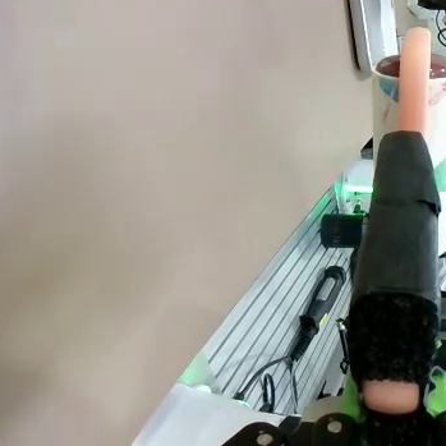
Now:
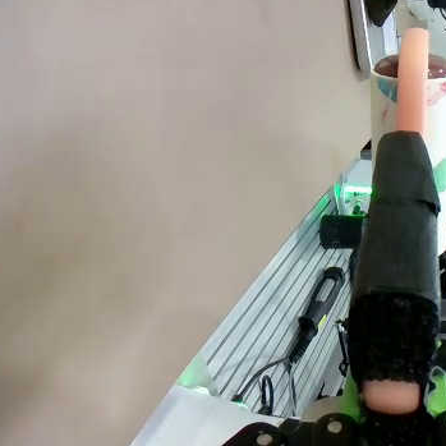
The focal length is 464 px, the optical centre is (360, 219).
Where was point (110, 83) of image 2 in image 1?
[113, 86]
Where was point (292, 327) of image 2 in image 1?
[293, 326]
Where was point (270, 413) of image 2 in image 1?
[271, 411]
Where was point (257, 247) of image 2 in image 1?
[258, 246]
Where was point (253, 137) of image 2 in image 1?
[254, 137]
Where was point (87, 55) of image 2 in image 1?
[90, 59]
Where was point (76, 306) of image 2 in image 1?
[80, 305]
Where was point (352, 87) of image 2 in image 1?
[352, 87]
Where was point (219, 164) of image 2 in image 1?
[220, 164]
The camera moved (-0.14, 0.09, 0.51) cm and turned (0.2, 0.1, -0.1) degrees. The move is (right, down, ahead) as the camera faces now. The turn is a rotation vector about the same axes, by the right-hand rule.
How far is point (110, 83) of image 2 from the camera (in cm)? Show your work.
Same point in image 1: (113, 86)
Lens distortion: too large to triangulate
Estimated depth ≈ 26.4 cm
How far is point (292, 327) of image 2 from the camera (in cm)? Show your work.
Same point in image 1: (293, 326)
Lens distortion: small
Without the rotation = (293, 326) rotated by (-0.2, -0.1, 0.1) degrees = (292, 328)
Shift in y = 328 - 327 = 1 px, too small to triangulate
Estimated depth ≈ 85.7 cm
